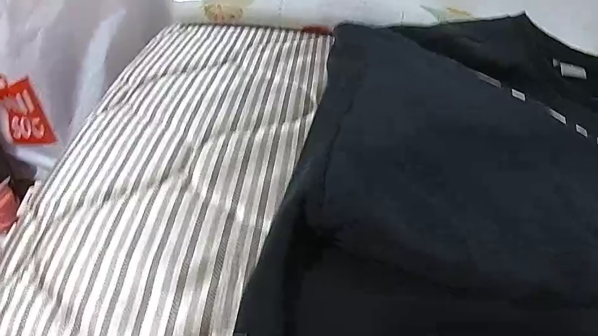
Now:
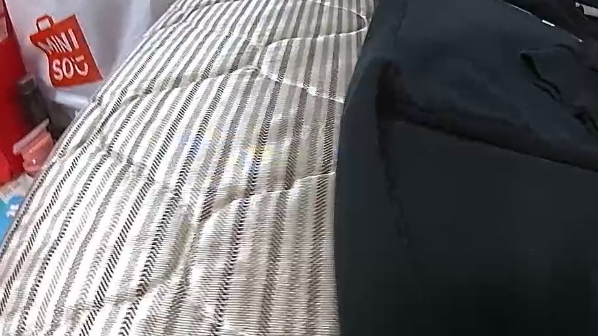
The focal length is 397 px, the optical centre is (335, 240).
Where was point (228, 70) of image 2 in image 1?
[159, 180]
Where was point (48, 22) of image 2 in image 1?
[2, 82]
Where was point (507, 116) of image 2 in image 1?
[442, 255]
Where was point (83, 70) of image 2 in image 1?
[40, 131]
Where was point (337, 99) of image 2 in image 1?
[264, 226]
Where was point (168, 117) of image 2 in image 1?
[95, 244]
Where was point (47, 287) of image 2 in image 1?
out of view
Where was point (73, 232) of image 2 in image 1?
out of view
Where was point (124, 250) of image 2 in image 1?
out of view
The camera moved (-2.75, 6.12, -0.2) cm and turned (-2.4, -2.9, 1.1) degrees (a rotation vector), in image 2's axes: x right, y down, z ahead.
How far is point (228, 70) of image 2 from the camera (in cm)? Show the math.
In image 1: (159, 180)
Lens distortion: too large to triangulate
Depth ≈ 21.8 cm
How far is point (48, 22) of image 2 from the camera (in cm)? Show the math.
In image 1: (2, 82)
Lens distortion: too large to triangulate
Depth ≈ 28.5 cm
